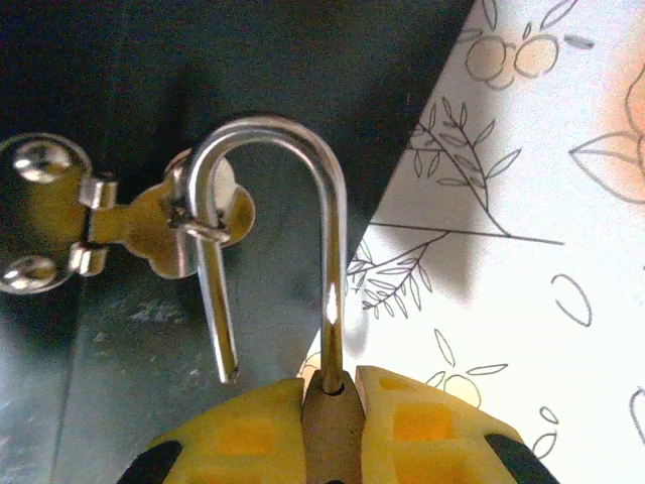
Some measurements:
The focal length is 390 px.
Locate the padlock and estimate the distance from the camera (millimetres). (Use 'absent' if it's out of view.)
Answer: x=331, y=429, 81mm
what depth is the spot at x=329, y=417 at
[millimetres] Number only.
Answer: 85
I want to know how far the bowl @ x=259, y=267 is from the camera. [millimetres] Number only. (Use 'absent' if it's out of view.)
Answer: absent
